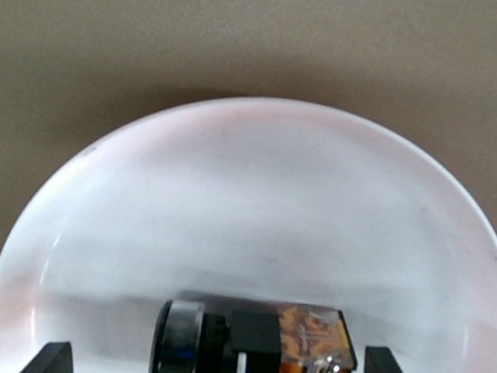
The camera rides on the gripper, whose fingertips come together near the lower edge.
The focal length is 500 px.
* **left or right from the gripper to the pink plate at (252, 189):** right
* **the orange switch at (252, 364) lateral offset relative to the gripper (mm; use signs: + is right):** 10
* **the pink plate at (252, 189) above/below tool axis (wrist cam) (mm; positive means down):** -54
